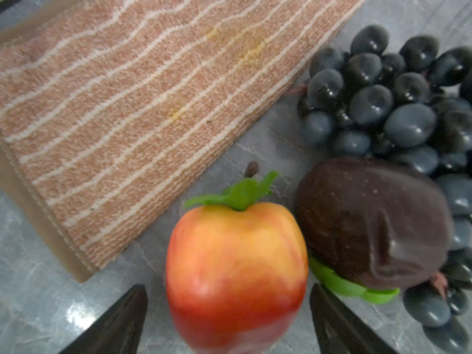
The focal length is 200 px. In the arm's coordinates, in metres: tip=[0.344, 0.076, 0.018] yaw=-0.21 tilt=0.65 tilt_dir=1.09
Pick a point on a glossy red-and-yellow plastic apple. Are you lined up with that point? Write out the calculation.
Glossy red-and-yellow plastic apple: pixel (236, 245)
Going straight down, the gripper lands at: (228, 294)
Offset right in the picture ≈ -0.004 m
Offset up in the picture ≈ 0.026 m
Picture right, in the arm's axes = (cos(yaw), sin(yaw)) = (cos(-0.21), sin(-0.21)) = (0.978, -0.208)
Picture up, in the arm's axes = (-sin(yaw), cos(yaw)) = (0.208, 0.978)
Move = offset right * picture right + offset up * picture up = -0.004 * (0.978, -0.208) + 0.026 * (0.208, 0.978) = (0.001, 0.026) m
Goal = tip + move = (0.344, 0.076) + (0.001, 0.026) = (0.345, 0.102) m
Distance to move = sqrt(0.001^2 + 0.026^2) = 0.026 m
Lined up (within 0.02 m)? 0.026 >= 0.02, so no
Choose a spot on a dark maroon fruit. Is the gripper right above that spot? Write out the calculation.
Dark maroon fruit: pixel (370, 220)
Going straight down, the gripper lands at: (228, 294)
Offset right in the picture ≈ 0.046 m
Offset up in the picture ≈ 0.033 m
Picture right, in the arm's axes = (cos(yaw), sin(yaw)) = (cos(-0.21), sin(-0.21)) = (0.978, -0.208)
Picture up, in the arm's axes = (-sin(yaw), cos(yaw)) = (0.208, 0.978)
Move = offset right * picture right + offset up * picture up = 0.046 * (0.978, -0.208) + 0.033 * (0.208, 0.978) = (0.052, 0.023) m
Goal = tip + move = (0.344, 0.076) + (0.052, 0.023) = (0.396, 0.099) m
Distance to move = sqrt(0.052^2 + 0.023^2) = 0.057 m
Lined up (within 0.02 m)? 0.057 >= 0.02, so no
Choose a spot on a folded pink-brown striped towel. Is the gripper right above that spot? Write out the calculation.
Folded pink-brown striped towel: pixel (132, 107)
Going straight down, the gripper lands at: (228, 294)
Offset right in the picture ≈ -0.050 m
Offset up in the picture ≈ 0.087 m
Picture right, in the arm's axes = (cos(yaw), sin(yaw)) = (cos(-0.21), sin(-0.21)) = (0.978, -0.208)
Picture up, in the arm's axes = (-sin(yaw), cos(yaw)) = (0.208, 0.978)
Move = offset right * picture right + offset up * picture up = -0.050 * (0.978, -0.208) + 0.087 * (0.208, 0.978) = (-0.031, 0.095) m
Goal = tip + move = (0.344, 0.076) + (-0.031, 0.095) = (0.313, 0.171) m
Distance to move = sqrt((-0.031)^2 + 0.095^2) = 0.100 m
Lined up (within 0.02 m)? 0.100 >= 0.02, so no
